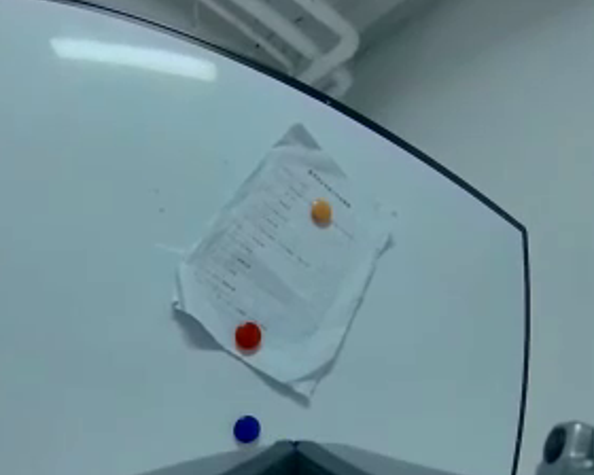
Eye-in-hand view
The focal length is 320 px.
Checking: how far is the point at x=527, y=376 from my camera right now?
About 0.552 m from the camera.

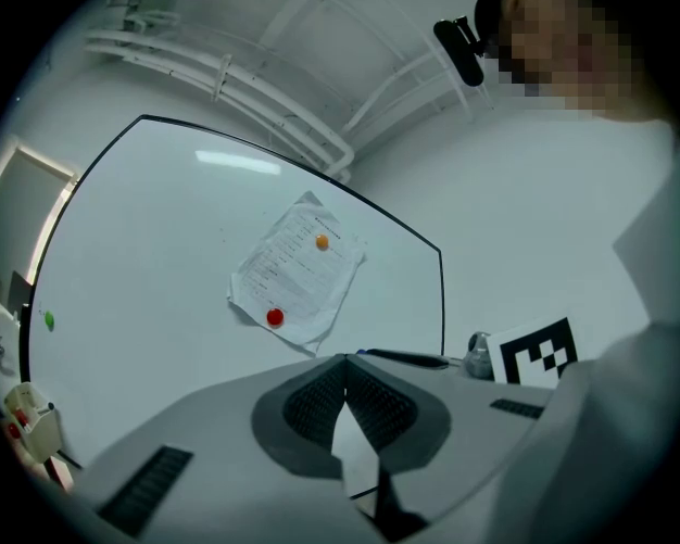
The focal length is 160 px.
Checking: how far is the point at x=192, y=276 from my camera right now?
About 0.224 m from the camera.

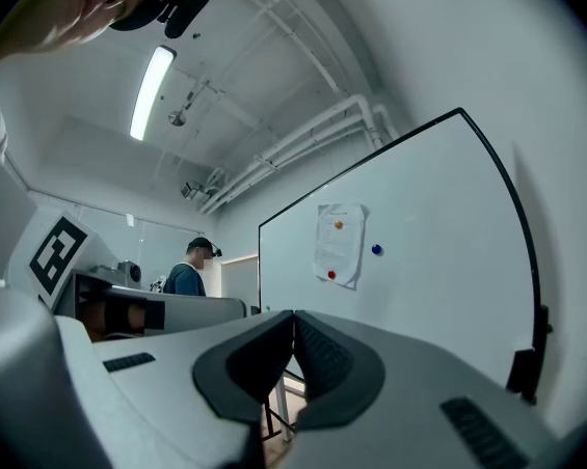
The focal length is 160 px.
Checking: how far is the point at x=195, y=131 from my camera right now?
About 2.087 m from the camera.

